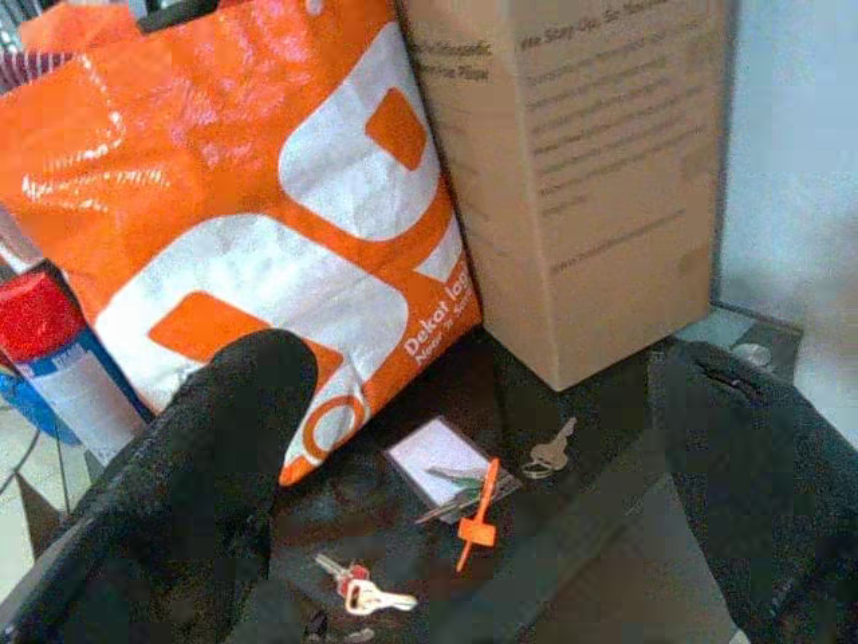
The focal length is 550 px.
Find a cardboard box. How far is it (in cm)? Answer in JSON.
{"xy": [577, 161], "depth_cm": 37.5}
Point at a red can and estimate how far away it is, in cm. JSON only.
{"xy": [47, 337], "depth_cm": 43.6}
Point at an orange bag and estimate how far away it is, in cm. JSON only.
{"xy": [256, 228], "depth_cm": 36.8}
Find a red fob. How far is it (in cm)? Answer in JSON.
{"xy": [359, 572], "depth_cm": 38.4}
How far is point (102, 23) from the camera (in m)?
0.313
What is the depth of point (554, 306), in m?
0.430
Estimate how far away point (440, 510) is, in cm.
40.8
